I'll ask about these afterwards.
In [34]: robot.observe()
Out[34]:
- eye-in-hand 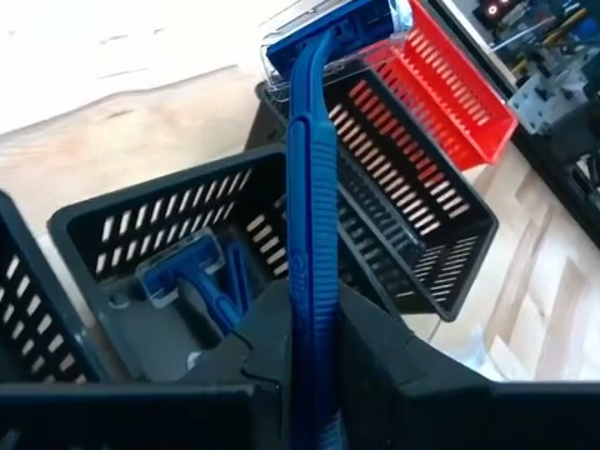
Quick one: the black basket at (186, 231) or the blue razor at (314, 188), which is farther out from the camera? the black basket
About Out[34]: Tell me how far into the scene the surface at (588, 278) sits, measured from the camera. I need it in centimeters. 45.4 cm
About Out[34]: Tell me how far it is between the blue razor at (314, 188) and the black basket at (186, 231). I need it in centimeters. 11.7 cm
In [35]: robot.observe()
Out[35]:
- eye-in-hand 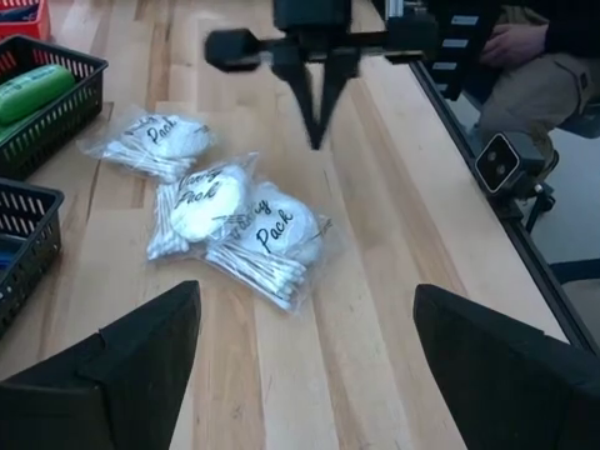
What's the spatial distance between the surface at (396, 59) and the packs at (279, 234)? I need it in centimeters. 18.8 cm
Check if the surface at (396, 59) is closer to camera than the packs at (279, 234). no
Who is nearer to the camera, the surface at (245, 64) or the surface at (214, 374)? the surface at (214, 374)
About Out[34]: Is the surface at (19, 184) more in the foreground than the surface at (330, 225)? no
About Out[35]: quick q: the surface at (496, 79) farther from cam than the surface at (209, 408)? yes
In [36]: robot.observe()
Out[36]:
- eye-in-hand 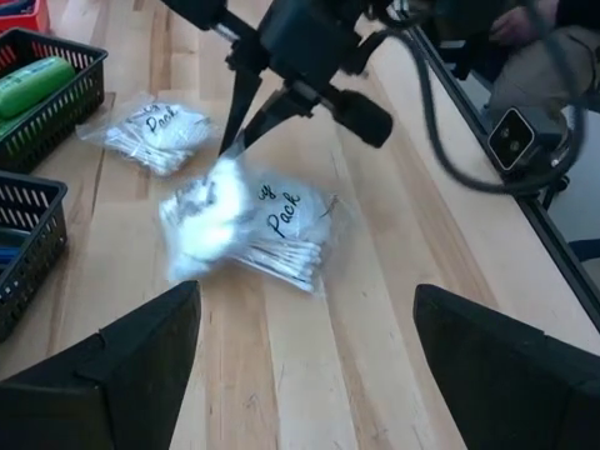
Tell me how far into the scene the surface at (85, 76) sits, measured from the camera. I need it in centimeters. 35.6 cm
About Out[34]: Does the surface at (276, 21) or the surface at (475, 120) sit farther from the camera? the surface at (475, 120)
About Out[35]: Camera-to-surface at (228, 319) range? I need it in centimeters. 28.4 cm
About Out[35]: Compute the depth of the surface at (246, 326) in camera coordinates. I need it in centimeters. 28.2 cm
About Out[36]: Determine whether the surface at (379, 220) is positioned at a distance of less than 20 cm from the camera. no
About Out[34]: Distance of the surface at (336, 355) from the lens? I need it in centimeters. 8.9 cm
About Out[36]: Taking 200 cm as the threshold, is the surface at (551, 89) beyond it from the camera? no
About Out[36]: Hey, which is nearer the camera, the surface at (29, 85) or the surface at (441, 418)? the surface at (441, 418)
